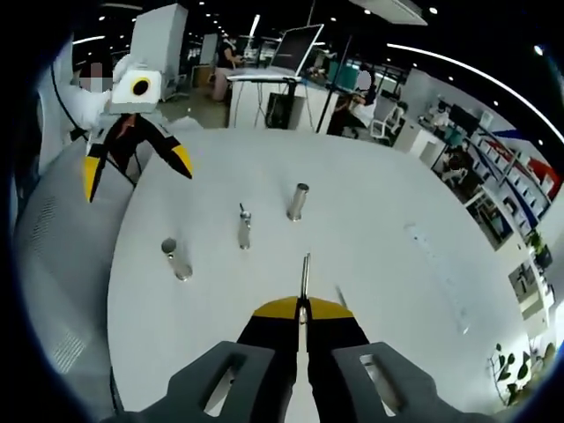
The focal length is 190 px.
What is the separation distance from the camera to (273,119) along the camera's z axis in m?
2.290

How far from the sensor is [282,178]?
1.288 feet

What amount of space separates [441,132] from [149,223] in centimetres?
442.5

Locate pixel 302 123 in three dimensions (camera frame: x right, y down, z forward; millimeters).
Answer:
(109, -1069, 2004)

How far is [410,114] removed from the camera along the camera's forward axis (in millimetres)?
3959

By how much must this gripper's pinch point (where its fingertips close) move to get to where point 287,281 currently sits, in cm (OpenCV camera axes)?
(-1.1, 2.6, 11.3)

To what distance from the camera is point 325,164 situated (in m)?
0.479

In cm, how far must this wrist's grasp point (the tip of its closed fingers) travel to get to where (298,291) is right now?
11.3

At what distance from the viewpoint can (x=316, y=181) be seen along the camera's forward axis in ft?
1.355

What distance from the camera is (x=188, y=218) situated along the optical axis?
0.268 metres

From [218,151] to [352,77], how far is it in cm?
167.6

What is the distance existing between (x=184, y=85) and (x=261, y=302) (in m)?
5.188

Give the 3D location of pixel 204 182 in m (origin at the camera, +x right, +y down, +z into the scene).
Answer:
(-0.171, -0.063, 0.331)

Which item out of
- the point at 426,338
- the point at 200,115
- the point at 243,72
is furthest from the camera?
the point at 200,115

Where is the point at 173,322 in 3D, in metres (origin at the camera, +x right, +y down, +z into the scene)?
(-0.142, 0.125, 0.161)

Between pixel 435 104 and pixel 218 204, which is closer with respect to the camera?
pixel 218 204

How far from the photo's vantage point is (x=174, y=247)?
0.165m

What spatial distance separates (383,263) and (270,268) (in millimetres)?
195

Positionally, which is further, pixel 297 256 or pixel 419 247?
pixel 419 247

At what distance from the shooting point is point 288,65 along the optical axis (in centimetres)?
56.1

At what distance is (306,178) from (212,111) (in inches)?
117.91

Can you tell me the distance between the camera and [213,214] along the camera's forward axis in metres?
0.286

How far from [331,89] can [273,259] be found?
1870mm

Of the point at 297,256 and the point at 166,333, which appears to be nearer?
the point at 166,333

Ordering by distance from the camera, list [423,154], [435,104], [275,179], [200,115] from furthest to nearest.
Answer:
[435,104] > [423,154] > [200,115] > [275,179]

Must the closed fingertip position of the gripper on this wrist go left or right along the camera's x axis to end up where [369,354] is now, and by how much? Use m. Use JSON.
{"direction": "right", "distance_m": 0.024}

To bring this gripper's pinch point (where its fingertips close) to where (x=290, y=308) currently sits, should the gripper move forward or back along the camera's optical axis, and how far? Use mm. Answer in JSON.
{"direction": "back", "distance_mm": 31}
